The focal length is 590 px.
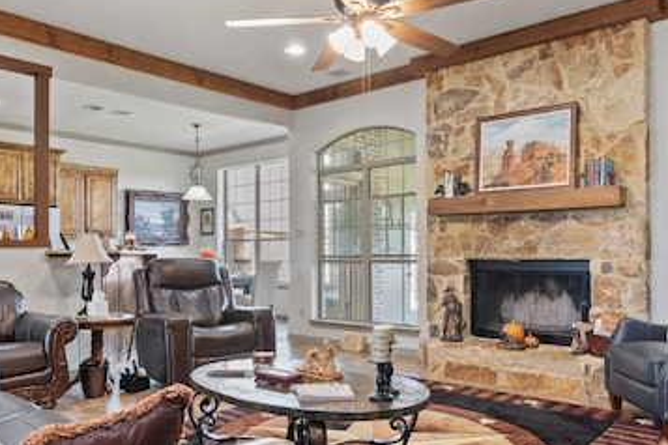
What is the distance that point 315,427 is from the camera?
2.32 meters

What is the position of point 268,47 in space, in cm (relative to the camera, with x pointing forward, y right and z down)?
(553, -60, -156)

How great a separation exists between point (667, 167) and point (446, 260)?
6.61 feet

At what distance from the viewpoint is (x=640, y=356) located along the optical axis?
11.7ft

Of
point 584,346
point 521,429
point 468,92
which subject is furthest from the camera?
point 468,92

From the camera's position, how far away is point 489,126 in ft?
18.5

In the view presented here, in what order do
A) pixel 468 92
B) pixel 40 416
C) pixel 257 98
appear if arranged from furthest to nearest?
pixel 257 98 → pixel 468 92 → pixel 40 416

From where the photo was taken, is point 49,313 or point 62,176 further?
point 62,176

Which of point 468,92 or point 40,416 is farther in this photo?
point 468,92

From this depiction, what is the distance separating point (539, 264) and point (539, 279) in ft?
0.56

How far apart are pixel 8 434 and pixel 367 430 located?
199 cm

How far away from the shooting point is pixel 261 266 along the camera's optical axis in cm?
718

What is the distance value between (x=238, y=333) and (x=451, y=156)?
273 cm

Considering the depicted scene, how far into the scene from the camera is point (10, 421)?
2.19 m

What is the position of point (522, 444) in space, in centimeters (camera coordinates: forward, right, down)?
(316, 103, 121)

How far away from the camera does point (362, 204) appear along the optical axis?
694 centimetres

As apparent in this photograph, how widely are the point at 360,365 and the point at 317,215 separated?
2.42m

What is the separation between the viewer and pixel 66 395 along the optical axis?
170 inches

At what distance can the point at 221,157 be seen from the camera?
9.92 m

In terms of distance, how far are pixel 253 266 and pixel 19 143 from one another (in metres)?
3.81

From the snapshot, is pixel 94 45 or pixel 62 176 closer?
pixel 94 45

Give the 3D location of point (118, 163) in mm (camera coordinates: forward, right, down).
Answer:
(9041, -3274, -872)

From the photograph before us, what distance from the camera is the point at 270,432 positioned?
10.8ft
